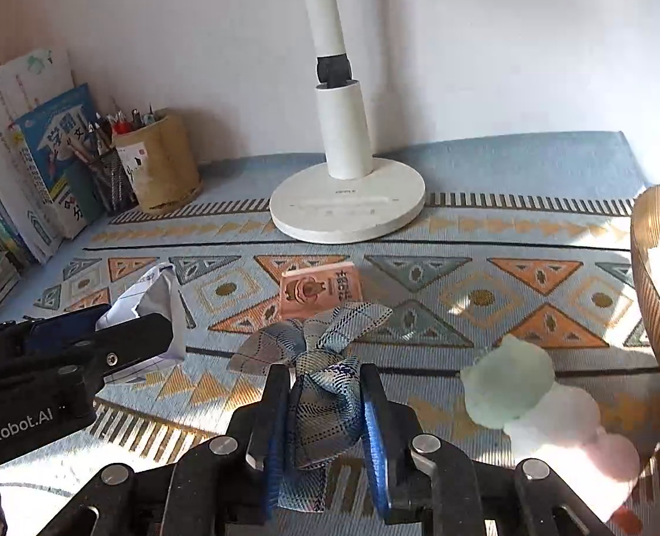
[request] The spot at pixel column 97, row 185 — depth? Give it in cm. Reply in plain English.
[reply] About 45.7cm from the camera.
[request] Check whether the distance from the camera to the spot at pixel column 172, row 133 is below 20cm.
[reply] No
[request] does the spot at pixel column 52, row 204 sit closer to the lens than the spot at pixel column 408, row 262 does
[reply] No
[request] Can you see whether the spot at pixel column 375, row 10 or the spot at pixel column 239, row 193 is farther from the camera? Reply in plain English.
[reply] The spot at pixel column 239, row 193 is more distant.
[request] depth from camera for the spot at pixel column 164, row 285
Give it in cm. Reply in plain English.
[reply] The spot at pixel column 164, row 285 sits about 16.3cm away.
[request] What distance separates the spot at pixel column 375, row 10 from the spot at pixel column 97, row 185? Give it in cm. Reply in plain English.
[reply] Somewhere around 45.1cm.
